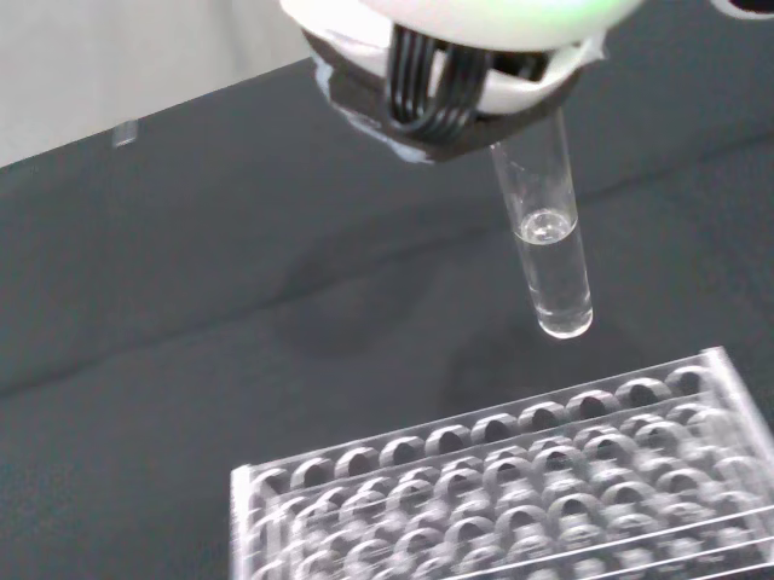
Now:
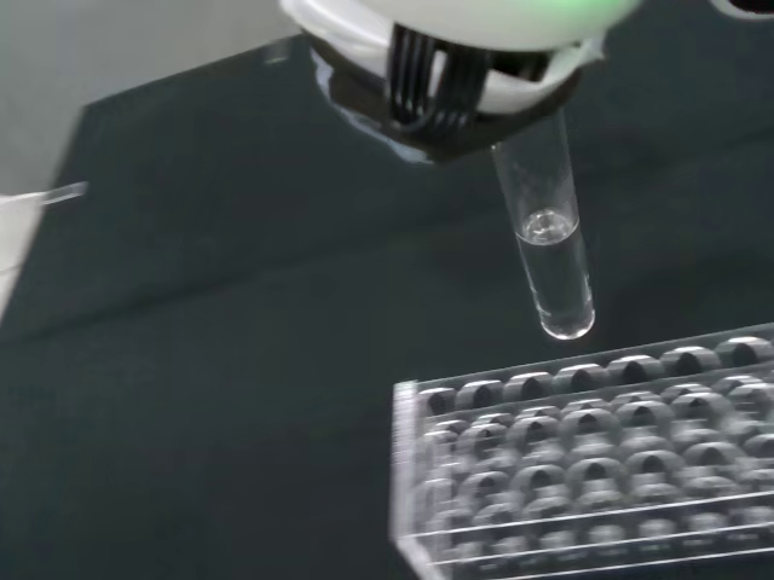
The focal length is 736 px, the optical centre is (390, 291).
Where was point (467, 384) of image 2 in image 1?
[303, 464]
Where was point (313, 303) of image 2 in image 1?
[167, 388]
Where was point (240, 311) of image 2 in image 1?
[92, 403]
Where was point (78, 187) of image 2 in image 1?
out of view
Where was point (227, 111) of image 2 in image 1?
[80, 196]
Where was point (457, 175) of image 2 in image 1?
[306, 248]
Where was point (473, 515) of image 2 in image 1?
out of view
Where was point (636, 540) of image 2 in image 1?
out of view
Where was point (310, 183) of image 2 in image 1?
[163, 264]
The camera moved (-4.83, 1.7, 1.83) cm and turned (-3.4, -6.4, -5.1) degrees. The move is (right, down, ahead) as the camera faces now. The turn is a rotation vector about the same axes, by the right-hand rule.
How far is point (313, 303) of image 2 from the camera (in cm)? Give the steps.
Same point in image 1: (167, 388)
Lens distortion: small
With the camera's turn undone = (167, 388) rotated by (3.4, 6.4, 5.1) degrees = (250, 326)
Parallax in x = 250 - 313 = -63 px
Pixels from centre = 250 - 390 = -140 px
Depth = (focal length * move right - pixels from centre * move ahead) / parallax = (736 * (-4.83) - (-140) * 1.83) / (-63) = (-3554.88 - (-256.2)) / (-63) = -3298.68 / (-63) = 52.4 cm
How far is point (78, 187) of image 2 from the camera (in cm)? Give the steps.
Same point in image 1: out of view, so can't triangulate
Depth ≈ 72.1 cm
